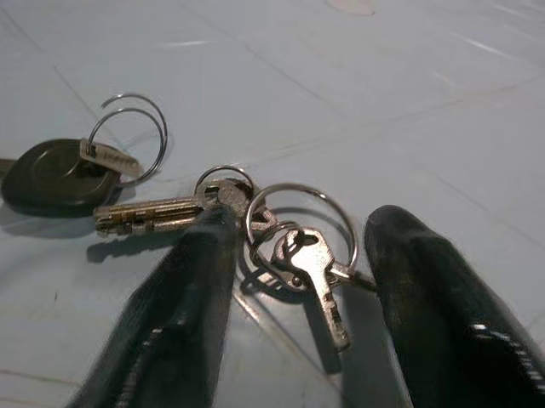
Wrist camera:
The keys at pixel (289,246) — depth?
10.4 centimetres
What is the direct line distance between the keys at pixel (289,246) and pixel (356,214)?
3.5 centimetres
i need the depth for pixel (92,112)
13.7 centimetres
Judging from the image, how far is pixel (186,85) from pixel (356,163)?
8.7 centimetres
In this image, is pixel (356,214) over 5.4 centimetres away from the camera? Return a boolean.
True
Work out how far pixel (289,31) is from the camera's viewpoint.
24.0 centimetres
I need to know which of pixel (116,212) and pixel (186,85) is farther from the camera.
Pixel (186,85)
